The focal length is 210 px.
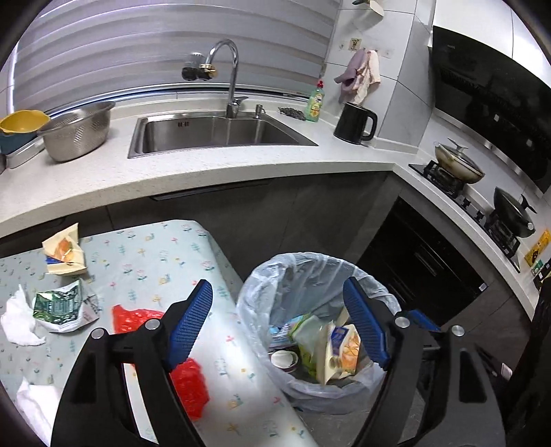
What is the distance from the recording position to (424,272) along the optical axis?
30.20 inches

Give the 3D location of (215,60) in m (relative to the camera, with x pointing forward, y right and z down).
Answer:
(0.711, -0.272, -0.726)

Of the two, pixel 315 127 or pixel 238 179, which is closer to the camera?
pixel 238 179

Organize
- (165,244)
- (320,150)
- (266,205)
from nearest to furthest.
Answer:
(165,244) < (266,205) < (320,150)

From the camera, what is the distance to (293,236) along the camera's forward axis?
2.513ft

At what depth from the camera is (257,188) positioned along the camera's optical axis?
527 mm

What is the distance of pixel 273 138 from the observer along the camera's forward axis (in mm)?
804

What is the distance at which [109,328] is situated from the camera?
0.624 ft

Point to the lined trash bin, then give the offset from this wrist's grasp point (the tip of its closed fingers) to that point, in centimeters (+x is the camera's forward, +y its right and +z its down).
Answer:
(310, 275), offset (26.0, 6.5, 6.5)

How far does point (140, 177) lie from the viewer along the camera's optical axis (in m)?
0.34

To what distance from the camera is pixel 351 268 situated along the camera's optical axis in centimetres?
36.6

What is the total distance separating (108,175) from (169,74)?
636 mm

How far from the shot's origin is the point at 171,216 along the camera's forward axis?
1.440 ft

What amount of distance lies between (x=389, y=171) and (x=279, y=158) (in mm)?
592

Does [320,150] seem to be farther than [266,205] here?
Yes

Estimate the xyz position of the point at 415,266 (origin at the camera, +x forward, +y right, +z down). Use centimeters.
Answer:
(80.8, 64.1, 20.0)

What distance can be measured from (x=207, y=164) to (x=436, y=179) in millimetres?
1017

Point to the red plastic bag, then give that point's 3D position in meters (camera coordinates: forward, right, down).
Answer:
(188, 377), at (0.145, -0.081, 0.143)

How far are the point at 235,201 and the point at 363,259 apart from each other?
2.777ft
